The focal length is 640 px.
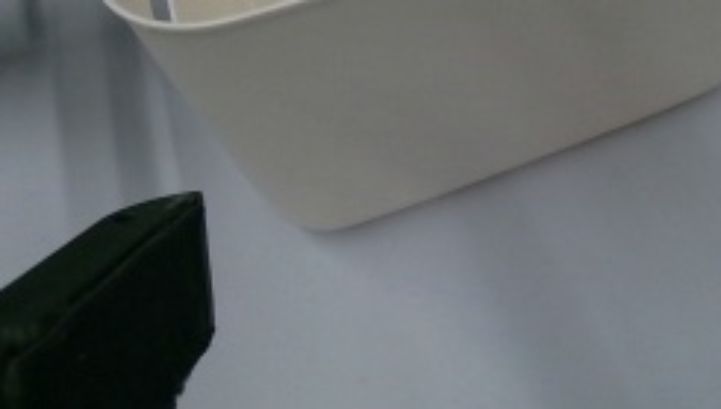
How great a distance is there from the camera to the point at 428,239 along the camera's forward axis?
0.294m

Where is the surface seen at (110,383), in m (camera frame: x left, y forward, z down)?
(0.025, 0.072, 0.018)

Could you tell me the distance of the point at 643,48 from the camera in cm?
23.5

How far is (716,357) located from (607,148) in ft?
0.349

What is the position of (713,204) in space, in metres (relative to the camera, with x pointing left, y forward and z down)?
(-0.161, 0.271, 0.001)

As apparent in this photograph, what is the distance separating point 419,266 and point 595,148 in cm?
10.3

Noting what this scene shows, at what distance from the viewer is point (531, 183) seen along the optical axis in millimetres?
296

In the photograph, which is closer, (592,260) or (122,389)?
(122,389)

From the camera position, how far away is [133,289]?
7.6 centimetres

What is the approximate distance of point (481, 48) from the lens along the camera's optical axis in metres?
0.207

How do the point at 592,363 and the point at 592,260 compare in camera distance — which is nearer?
the point at 592,363

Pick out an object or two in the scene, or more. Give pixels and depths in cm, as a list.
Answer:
- bin [469,92]: 22.8 cm

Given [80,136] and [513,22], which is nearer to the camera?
[513,22]

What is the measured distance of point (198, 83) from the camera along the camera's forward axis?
0.196 metres

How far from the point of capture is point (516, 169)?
30.1 centimetres

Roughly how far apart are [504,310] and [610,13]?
13.0 cm

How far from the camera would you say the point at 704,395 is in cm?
23.7

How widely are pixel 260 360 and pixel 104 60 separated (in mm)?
208
